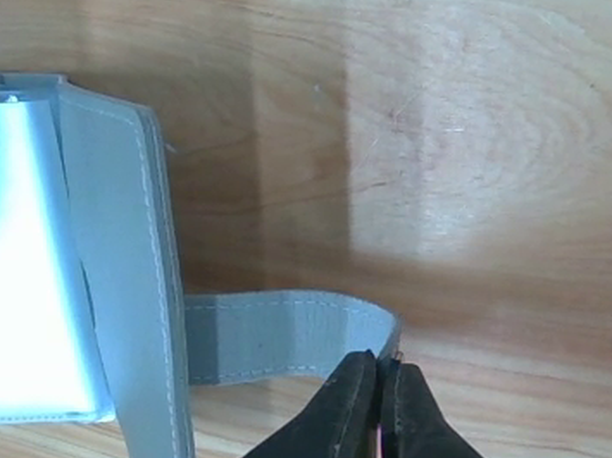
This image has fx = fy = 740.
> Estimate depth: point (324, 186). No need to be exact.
Around 7 in
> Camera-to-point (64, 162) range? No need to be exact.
Around 8 in
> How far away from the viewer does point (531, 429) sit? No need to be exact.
Around 7 in
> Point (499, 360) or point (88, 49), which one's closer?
Point (499, 360)
